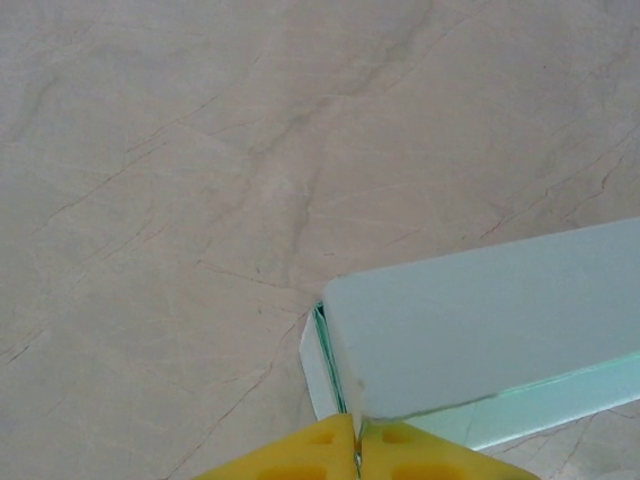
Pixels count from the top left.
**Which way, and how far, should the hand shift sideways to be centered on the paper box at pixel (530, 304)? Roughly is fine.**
4 cm right

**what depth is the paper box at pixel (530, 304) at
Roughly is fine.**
10 cm

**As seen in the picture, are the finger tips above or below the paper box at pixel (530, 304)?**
below

